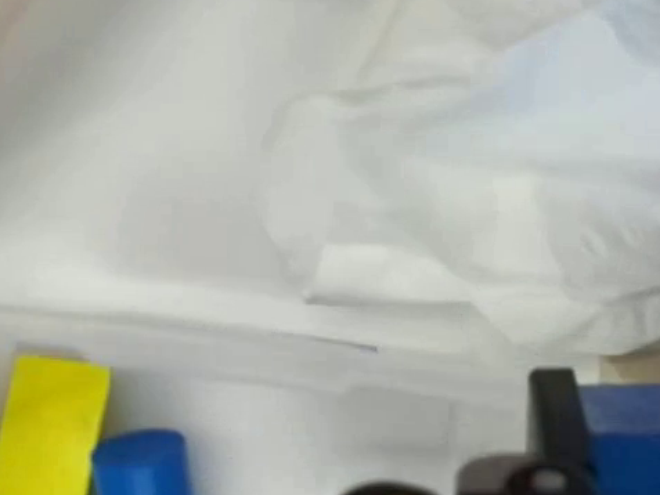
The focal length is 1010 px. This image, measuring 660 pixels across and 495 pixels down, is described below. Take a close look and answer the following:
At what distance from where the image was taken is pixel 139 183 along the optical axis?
13.50 inches

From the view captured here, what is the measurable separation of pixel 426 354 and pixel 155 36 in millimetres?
133

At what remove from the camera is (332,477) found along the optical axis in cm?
35.5

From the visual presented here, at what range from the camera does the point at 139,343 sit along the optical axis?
0.350 meters

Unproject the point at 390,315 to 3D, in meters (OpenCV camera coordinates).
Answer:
(0.021, 0.023, 0.342)

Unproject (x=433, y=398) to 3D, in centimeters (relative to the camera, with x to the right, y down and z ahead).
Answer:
(3.6, 5.3, 34.9)

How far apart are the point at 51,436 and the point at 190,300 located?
6.1 cm

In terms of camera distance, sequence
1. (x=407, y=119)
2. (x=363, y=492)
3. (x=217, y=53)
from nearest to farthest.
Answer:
(x=363, y=492)
(x=407, y=119)
(x=217, y=53)

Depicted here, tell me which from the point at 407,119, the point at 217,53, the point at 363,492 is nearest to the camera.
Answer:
the point at 363,492

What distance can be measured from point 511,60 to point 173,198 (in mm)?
124

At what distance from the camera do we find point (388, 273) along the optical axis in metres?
0.303

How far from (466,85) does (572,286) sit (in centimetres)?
6.8

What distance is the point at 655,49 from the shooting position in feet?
0.930

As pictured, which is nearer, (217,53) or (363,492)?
(363,492)

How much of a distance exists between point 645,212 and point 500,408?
8.8 centimetres

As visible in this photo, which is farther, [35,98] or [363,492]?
[35,98]

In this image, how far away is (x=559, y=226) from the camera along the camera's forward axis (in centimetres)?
30.3

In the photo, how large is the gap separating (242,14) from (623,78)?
0.122 m

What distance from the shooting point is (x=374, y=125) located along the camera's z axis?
286 mm

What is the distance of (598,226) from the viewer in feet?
1.000

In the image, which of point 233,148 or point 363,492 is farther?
point 233,148

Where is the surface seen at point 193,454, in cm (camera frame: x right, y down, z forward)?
(-4.6, 7.2, 35.5)

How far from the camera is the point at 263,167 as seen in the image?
1.003 feet
